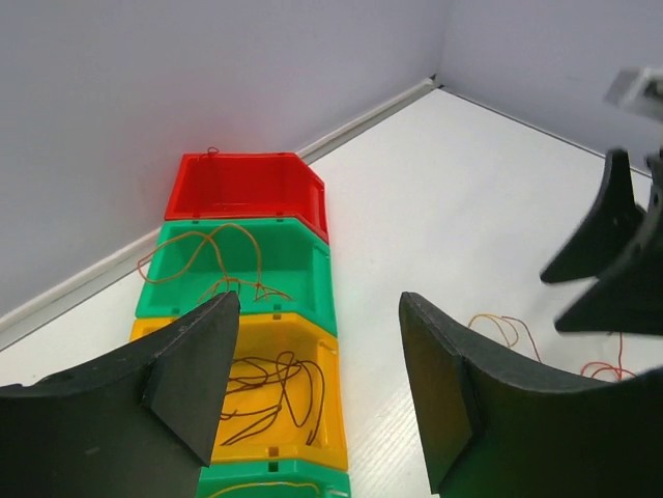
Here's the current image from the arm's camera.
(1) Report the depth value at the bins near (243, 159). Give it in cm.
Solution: 50.8 centimeters
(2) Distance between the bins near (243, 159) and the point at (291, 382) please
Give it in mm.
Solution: 279 millimeters
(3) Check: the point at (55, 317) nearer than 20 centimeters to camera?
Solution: no
